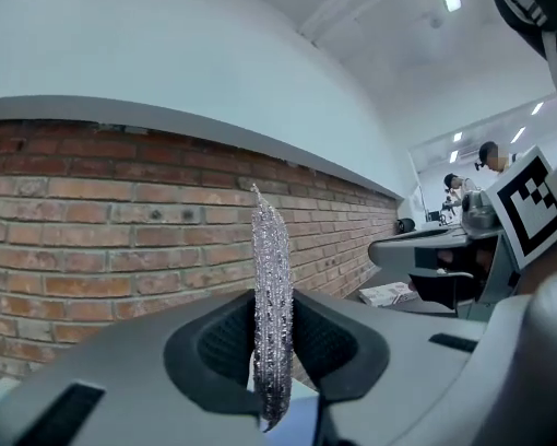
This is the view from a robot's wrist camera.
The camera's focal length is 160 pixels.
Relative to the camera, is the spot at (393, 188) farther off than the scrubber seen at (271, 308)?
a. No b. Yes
b.

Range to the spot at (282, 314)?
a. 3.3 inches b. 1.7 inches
a.

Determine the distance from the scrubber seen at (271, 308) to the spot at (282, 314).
0.3 inches

